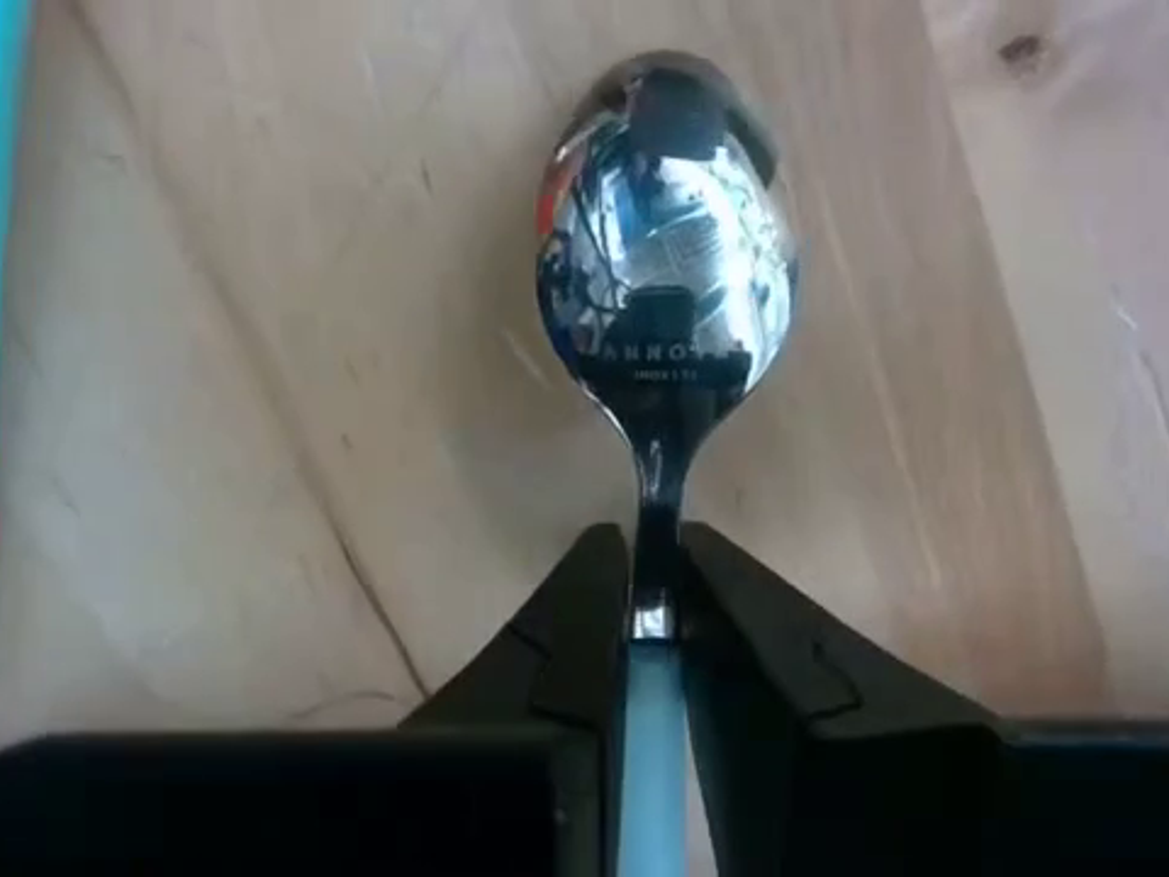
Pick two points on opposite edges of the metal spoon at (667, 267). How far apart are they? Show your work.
True size: about 7.0 cm
Opposite edges: (667, 54), (667, 639)
Size in pixels = 639 - 54 = 585 px
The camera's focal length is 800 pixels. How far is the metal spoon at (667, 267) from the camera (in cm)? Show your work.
Distance from the camera = focal length * true size / size in pixels = 800 * 7.0 / 585 = 9.6 cm
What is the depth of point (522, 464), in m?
0.110
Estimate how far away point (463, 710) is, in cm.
6.0
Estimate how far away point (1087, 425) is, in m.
0.107
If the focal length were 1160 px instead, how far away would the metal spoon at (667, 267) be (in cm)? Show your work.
Distance from the camera = focal length * true size / size in pixels = 1160 * 7.0 / 585 = 13.9 cm
